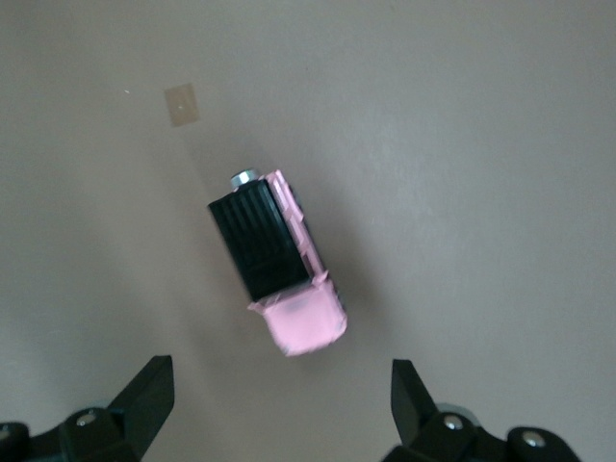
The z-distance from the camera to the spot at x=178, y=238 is 12 in.
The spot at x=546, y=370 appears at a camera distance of 11 in.
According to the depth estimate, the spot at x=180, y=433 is 12 in from the camera.
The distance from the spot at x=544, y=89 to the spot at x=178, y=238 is 11 in.
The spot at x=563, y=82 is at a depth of 10 in.
